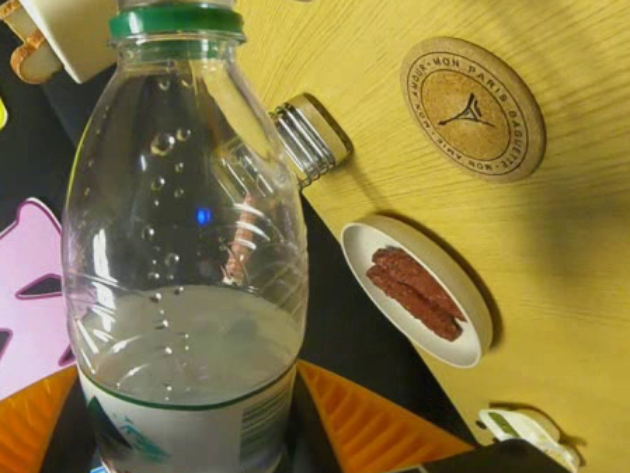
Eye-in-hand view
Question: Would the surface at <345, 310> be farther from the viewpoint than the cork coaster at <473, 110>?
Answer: yes

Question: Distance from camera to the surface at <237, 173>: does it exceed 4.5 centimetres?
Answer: yes

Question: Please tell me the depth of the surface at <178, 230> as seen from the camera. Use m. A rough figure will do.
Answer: 0.09 metres

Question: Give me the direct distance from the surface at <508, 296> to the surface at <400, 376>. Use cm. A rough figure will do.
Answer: 37 centimetres

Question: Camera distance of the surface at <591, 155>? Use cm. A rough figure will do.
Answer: 20 centimetres

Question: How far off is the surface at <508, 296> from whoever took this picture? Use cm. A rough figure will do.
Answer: 35 centimetres

